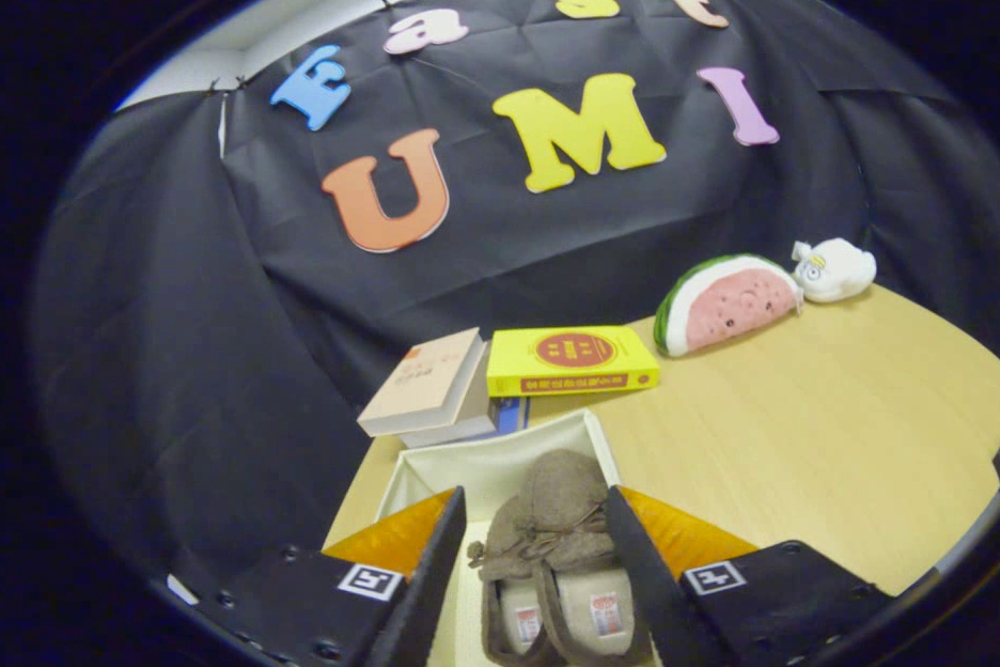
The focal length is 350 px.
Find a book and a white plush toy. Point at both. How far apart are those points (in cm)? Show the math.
Book: at (551, 360), depth ≈ 54.1 cm
White plush toy: at (831, 262), depth ≈ 50.9 cm
Offset in the image plane ≈ 62.9 cm
Depth offset = 54.1 − 50.9 = 3.2 cm
Distance = √(offset in the image plane² + depth offset²) = √(62.9² + 3.2²) = 63.0 cm
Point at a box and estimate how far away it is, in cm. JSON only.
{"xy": [485, 454], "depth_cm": 29.0}
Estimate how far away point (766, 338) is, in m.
0.552
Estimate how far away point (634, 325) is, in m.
0.775
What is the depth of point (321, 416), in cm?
81.1
